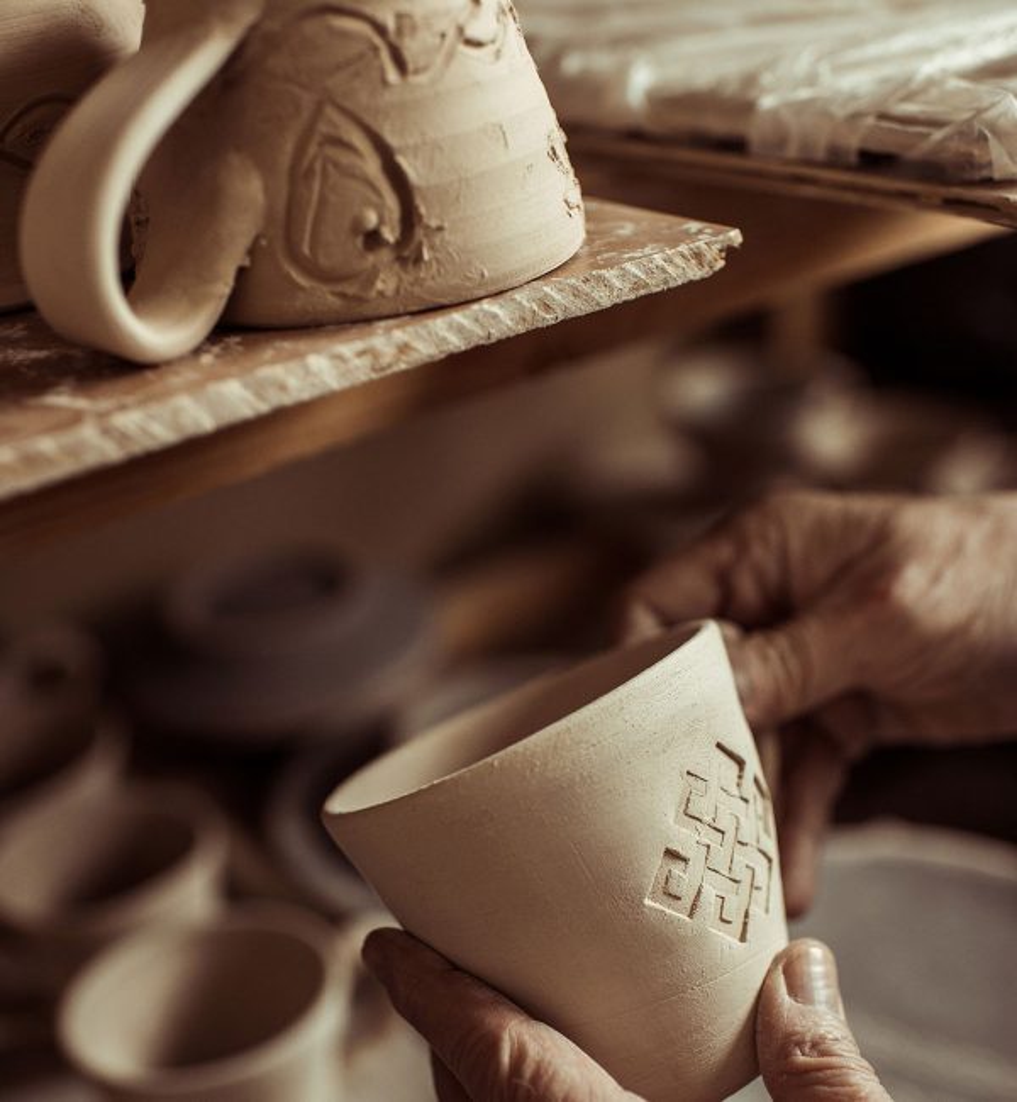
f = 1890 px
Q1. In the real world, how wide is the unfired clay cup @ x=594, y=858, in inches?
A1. 3.5 in

